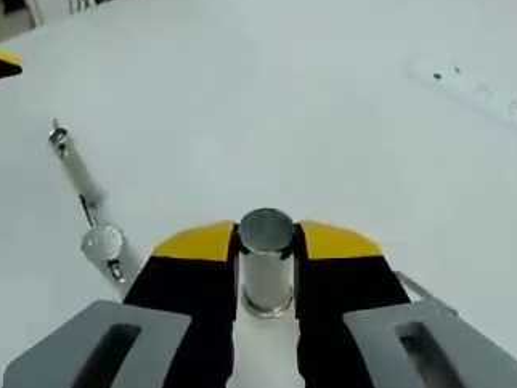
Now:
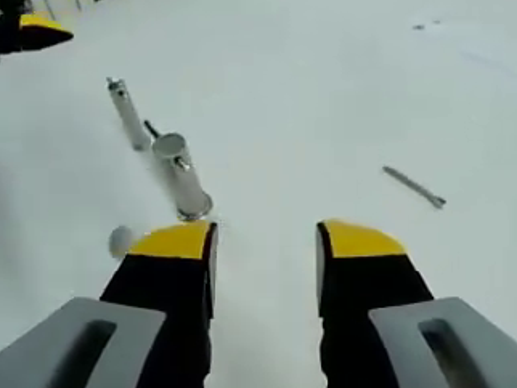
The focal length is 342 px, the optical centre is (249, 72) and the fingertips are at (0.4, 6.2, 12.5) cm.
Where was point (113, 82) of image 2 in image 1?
[56, 130]
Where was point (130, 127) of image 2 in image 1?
[76, 177]
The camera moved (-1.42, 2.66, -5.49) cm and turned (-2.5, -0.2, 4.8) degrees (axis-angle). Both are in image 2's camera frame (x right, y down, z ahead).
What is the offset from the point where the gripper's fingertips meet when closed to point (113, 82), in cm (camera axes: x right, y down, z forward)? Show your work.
Match in image 1: (56, 130)
Lens distortion: too large to triangulate
Depth: about 23.3 cm
Right of the camera: about -9.9 cm
Down from the camera: about 0.7 cm
Offset = (right, down, depth) - fingertips = (-9.9, 0.7, 23.3) - (0.4, 6.2, 12.5) = (-10.3, -5.5, 10.8) cm
Is that point where the fingertips would close? no
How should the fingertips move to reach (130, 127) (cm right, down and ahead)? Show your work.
Match in image 1: (76, 177)
Lens distortion: too large to triangulate
Depth: about 25.1 cm
Right of the camera: about -9.2 cm
Down from the camera: about 4.2 cm
Offset = (right, down, depth) - fingertips = (-9.2, 4.2, 25.1) - (0.4, 6.2, 12.5) = (-9.6, -2.0, 12.6) cm
Is that point where the fingertips would close? no
